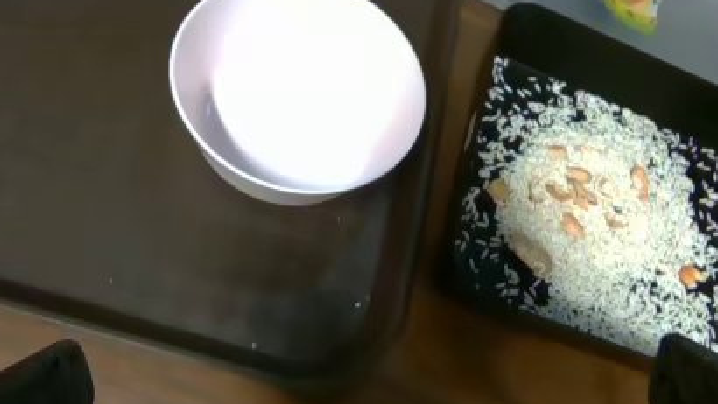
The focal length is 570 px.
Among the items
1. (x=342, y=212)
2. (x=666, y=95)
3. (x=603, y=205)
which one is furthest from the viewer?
(x=666, y=95)

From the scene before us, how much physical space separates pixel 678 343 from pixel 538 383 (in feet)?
0.725

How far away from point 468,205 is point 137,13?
21.0cm

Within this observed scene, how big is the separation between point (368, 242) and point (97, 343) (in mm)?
133

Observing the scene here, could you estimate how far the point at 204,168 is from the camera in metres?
0.283

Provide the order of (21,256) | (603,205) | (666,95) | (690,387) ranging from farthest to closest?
(666,95) → (603,205) → (21,256) → (690,387)

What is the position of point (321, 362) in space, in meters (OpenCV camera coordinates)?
(-0.017, 0.074, 0.265)

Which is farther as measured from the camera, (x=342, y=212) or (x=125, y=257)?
(x=342, y=212)

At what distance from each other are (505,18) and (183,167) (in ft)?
0.692

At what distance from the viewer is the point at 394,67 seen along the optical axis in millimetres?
289

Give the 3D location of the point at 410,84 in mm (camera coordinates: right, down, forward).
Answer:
(26, -59, 282)

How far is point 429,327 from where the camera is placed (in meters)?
0.287

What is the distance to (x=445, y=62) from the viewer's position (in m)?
0.348

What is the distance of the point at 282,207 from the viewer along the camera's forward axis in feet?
0.942

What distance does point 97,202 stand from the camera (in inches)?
10.39

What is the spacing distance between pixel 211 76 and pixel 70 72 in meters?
0.071

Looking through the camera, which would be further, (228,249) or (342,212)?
(342,212)

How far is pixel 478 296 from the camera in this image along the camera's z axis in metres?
0.287

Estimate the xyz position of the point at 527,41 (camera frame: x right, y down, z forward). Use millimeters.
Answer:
(107, -102, 356)

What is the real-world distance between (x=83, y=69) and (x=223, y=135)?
3.12 inches

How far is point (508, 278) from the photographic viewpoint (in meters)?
0.304

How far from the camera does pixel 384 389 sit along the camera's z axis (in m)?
0.270

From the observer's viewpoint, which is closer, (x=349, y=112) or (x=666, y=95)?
(x=349, y=112)
